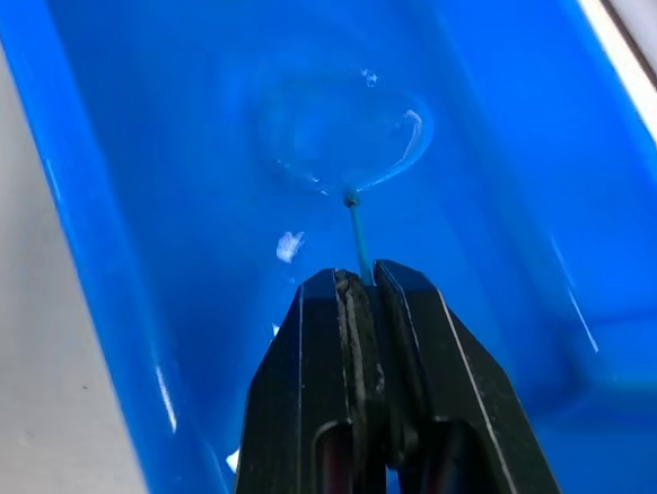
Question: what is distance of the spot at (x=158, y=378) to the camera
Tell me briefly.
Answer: Its depth is about 0.082 m.

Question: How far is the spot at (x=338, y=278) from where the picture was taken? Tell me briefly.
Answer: It's 0.080 m away.

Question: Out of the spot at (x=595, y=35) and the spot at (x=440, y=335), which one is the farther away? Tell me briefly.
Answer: I'd go with the spot at (x=595, y=35).

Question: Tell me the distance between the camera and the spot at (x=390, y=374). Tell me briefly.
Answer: Around 0.065 m.

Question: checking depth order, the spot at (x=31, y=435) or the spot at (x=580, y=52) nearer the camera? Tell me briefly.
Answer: The spot at (x=31, y=435) is nearer.

